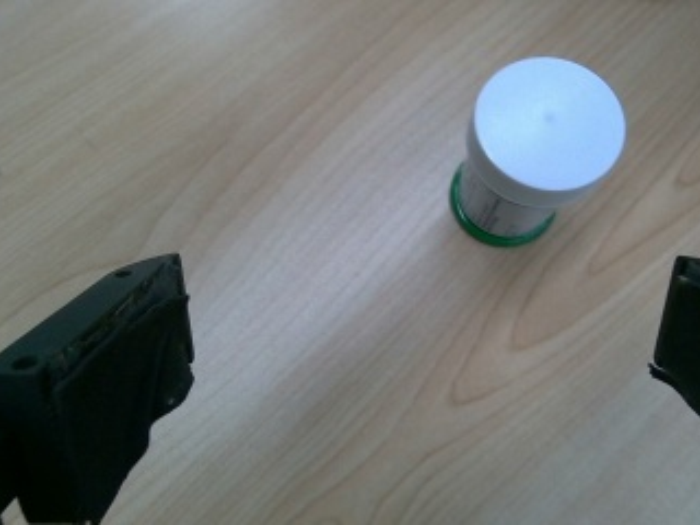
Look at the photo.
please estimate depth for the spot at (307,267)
around 173 mm
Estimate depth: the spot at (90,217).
around 185 mm
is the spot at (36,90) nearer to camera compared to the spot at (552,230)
no
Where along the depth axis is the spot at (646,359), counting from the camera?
around 155 mm
